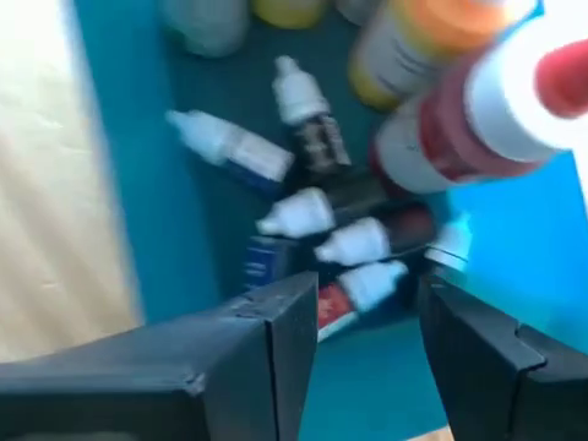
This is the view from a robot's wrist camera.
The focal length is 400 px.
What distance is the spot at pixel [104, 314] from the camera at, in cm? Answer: 16.6 cm.
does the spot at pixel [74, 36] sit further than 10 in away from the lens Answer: Nope.
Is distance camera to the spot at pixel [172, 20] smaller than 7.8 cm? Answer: Nope.
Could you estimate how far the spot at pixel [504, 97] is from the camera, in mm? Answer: 81 mm.
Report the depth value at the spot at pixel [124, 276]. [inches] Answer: 6.5 in.
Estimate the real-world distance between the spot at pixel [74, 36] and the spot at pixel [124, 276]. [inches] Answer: 3.8 in.
